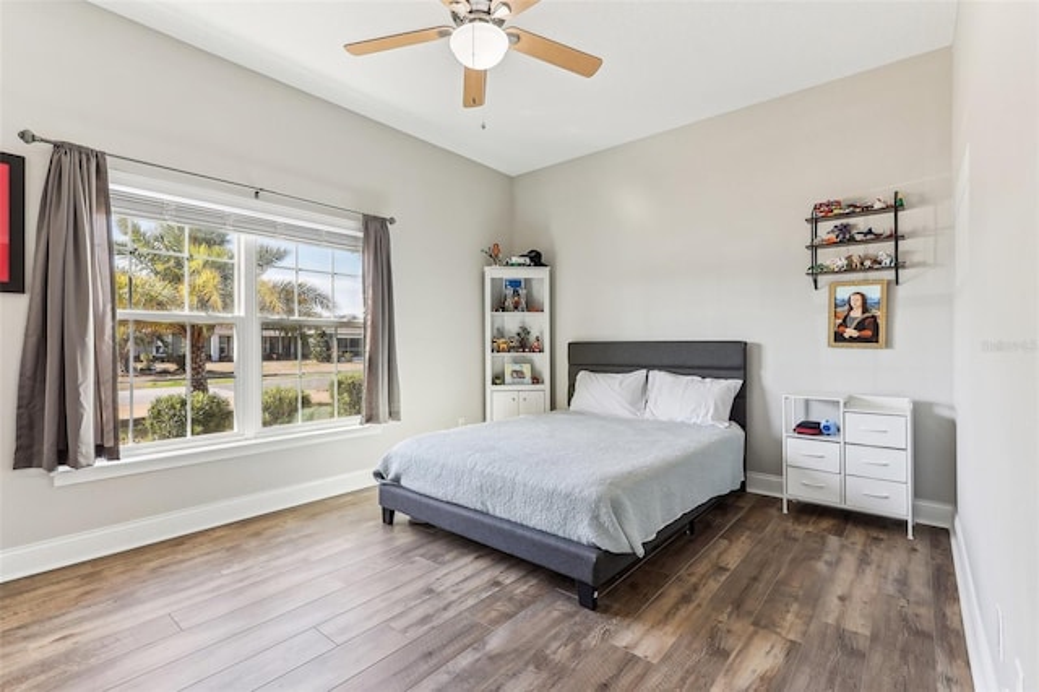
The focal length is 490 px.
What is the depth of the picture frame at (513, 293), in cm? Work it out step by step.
Edges: (514, 278), (514, 311)
Real size ≈ 33.9 cm
Size in pixels = 311 − 278 = 33 px
Depth = focal length × real size / size in pixels = 490 × 33.9 / 33 = 503.4 cm
